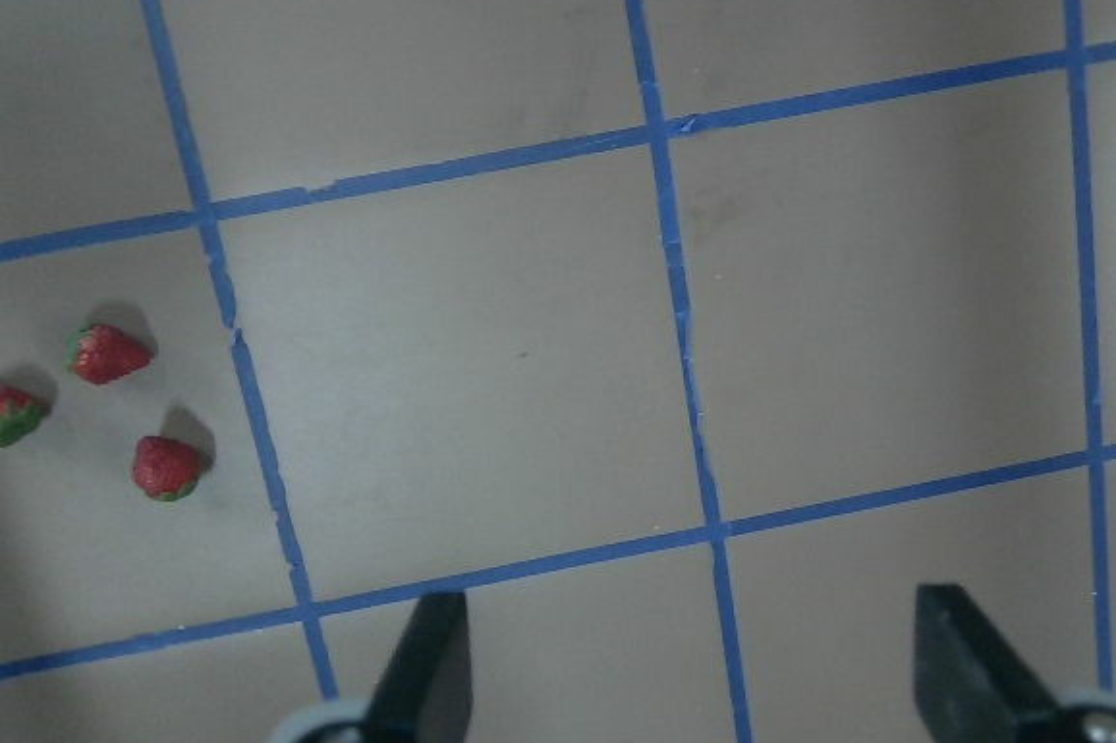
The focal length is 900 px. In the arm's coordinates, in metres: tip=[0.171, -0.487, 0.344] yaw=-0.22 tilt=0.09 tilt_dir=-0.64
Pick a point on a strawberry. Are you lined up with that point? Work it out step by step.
Strawberry: at (105, 354)
Where the gripper would land: (598, 317)
Error right in the image ≈ -0.257 m
Error up in the image ≈ -0.005 m
Image right, in the arm's axes = (cos(yaw), sin(yaw)) = (cos(-0.22), sin(-0.22)) = (0.976, -0.218)
Image up, in the arm's axes = (-sin(yaw), cos(yaw)) = (0.218, 0.976)
Move = error right * image right + error up * image up = -0.257 * (0.976, -0.218) + (-0.005) * (0.218, 0.976) = (-0.252, 0.051) m
Goal = tip + move = (0.171, -0.487) + (-0.252, 0.051) = (-0.081, -0.436) m
Length of the move = sqrt((-0.252)^2 + 0.051^2) = 0.257 m
Lined up (within 0.02 m)? 0.257 >= 0.02, so no
